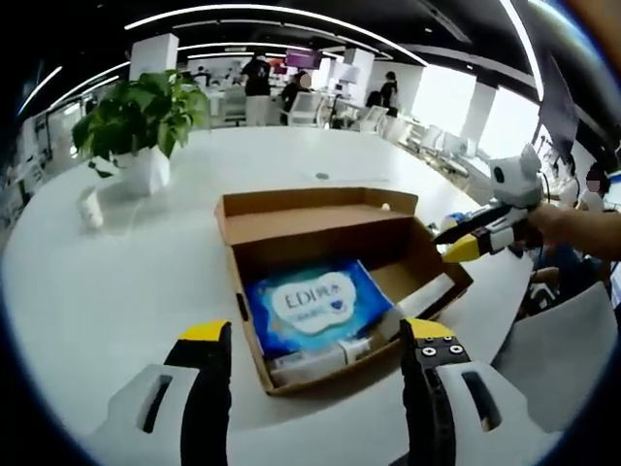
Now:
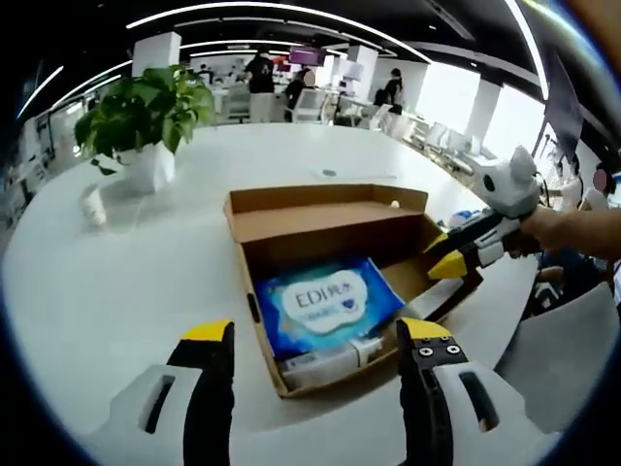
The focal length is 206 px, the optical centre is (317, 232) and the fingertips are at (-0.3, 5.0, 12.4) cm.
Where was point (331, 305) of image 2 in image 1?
[319, 306]
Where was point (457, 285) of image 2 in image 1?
[447, 287]
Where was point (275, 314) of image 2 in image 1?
[264, 314]
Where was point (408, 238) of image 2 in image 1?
[398, 240]
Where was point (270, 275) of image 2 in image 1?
[260, 276]
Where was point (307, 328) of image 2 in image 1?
[296, 328]
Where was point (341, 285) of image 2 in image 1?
[329, 287]
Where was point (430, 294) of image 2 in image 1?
[418, 295]
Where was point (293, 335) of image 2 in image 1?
[282, 335]
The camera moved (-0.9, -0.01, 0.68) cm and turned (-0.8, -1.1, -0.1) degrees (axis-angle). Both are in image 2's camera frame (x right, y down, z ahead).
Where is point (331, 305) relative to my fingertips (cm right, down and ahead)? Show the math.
In image 1: (319, 306)
Lens distortion: small
Without the rotation = (319, 306) rotated by (0.8, 1.1, 0.1) degrees = (323, 303)
Disparity in x = 323 - 331 = -8 px, too small to triangulate
Estimated depth ~ 23.5 cm
Right of the camera ~ 1.7 cm
Down from the camera ~ 8.8 cm
From the fingertips = (right, down, depth) - fingertips = (1.7, 8.8, 23.5) - (-0.3, 5.0, 12.4) = (2.0, 3.8, 11.1) cm
Would the fingertips close on that exact spot? no
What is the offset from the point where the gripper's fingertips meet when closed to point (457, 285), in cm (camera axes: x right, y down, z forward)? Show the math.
In image 1: (447, 287)
Lens distortion: too large to triangulate
Estimated depth ~ 23.4 cm
Right of the camera ~ 19.8 cm
Down from the camera ~ 7.6 cm
From the fingertips = (right, down, depth) - fingertips = (19.8, 7.6, 23.4) - (-0.3, 5.0, 12.4) = (20.1, 2.6, 11.0) cm
Would the fingertips close on that exact spot? no
